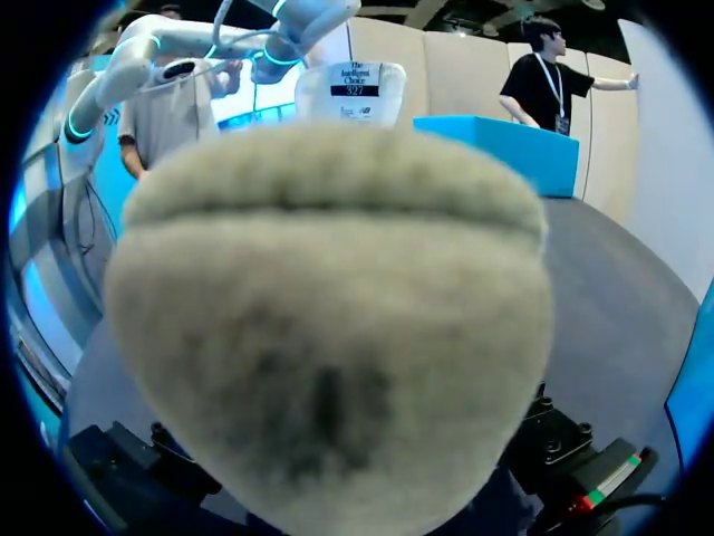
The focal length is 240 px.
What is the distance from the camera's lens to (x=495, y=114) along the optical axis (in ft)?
5.17

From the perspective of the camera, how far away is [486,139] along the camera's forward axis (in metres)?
0.31

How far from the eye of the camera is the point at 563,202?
350 millimetres

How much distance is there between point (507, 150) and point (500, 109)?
2.03 meters

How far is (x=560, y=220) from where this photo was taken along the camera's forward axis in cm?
28.0

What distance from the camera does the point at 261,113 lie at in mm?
1382

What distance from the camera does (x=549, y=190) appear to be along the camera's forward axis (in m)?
0.37

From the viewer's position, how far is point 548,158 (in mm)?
325

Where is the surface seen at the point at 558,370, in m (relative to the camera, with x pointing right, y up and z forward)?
(0.119, -0.062, 0.107)

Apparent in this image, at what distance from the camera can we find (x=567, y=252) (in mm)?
207

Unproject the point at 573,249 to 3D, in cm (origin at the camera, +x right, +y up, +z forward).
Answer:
(25.0, 3.1, 21.2)

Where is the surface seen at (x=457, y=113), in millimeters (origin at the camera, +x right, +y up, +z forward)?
(752, 1427, 1626)

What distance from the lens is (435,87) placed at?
59.57 inches
